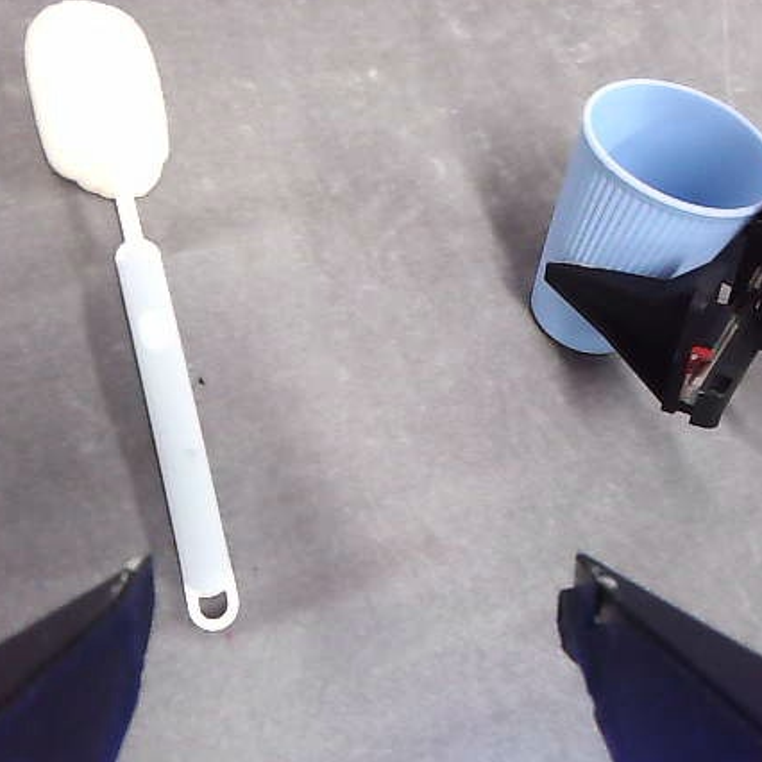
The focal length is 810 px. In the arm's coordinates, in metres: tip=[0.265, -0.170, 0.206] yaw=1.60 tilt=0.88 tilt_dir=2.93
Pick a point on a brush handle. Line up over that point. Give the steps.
Brush handle: at (195, 517)
Spot straight below the gripper: (217, 734)
Gap right in the image ≈ -0.017 m
Gap up in the image ≈ 0.077 m
Image right, in the arm's axes = (cos(yaw), sin(yaw)) = (cos(1.60), sin(1.60)) = (-0.029, 1.000)
Image up, in the arm's axes = (-sin(yaw), cos(yaw)) = (-1.000, -0.029)
Move = gap right × image right + gap up × image up = -0.017 × (-0.029, 1.000) + 0.077 × (-1.000, -0.029) = (-0.077, -0.019) m
Target = tip + move = (0.265, -0.170) + (-0.077, -0.019) = (0.188, -0.189) m
Length of the move = √((-0.077)² + (-0.019)²) = 0.079 m
Lined up to begin with (within 0.02 m)? 0.079 ≥ 0.02, so no
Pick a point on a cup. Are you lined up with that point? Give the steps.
Cup: at (673, 170)
Spot straight below the gripper: (217, 734)
Gap right in the image ≈ 0.175 m
Gap up in the image ≈ 0.233 m
Image right, in the arm's axes = (cos(yaw), sin(yaw)) = (cos(1.60), sin(1.60)) = (-0.029, 1.000)
Image up, in the arm's axes = (-sin(yaw), cos(yaw)) = (-1.000, -0.029)
Move = gap right × image right + gap up × image up = 0.175 × (-0.029, 1.000) + 0.233 × (-1.000, -0.029) = (-0.238, 0.168) m
Target = tip + move = (0.265, -0.170) + (-0.238, 0.168) = (0.027, -0.002) m
Length of the move = √((-0.238)² + 0.168²) = 0.291 m
Lined up (within 0.02 m)? 0.291 ≥ 0.02, so no
